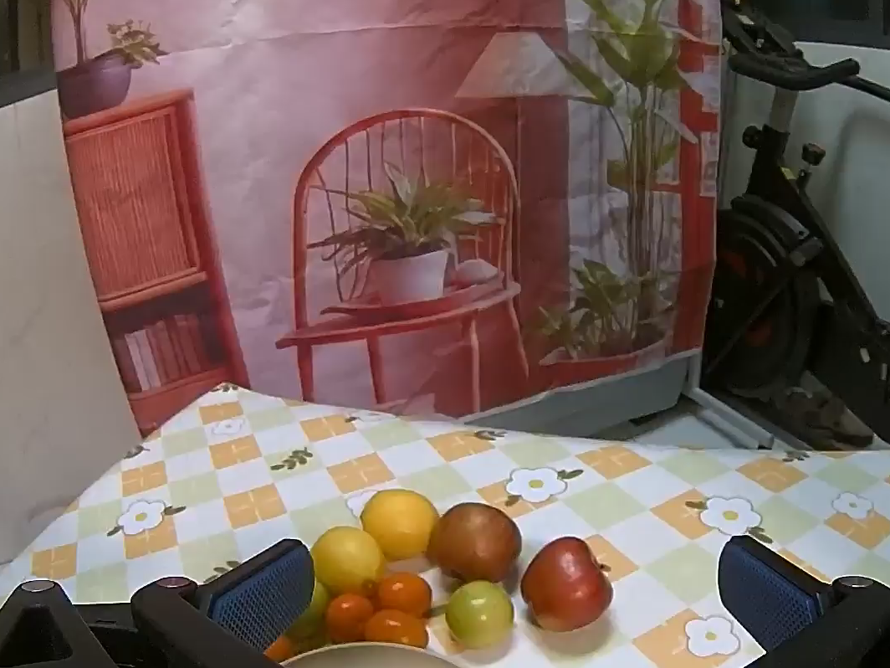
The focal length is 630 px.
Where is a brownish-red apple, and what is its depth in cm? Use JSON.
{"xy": [475, 542], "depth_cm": 44.5}
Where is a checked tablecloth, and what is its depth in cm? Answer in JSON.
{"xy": [712, 481], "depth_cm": 57.1}
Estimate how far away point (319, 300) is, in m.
1.004
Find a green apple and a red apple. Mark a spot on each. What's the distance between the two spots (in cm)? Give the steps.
Green apple: at (479, 613), depth ~ 40.0 cm
Red apple: at (567, 583), depth ~ 40.0 cm
Gap across the image ~ 6.2 cm
Depth gap = 40.0 - 40.0 = 0.0 cm
Straight-line distance = sqrt(gap across the image**2 + depth gap**2) = sqrt(6.2**2 + 0.0**2) = 6.2 cm
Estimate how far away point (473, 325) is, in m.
1.167
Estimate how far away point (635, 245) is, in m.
1.271
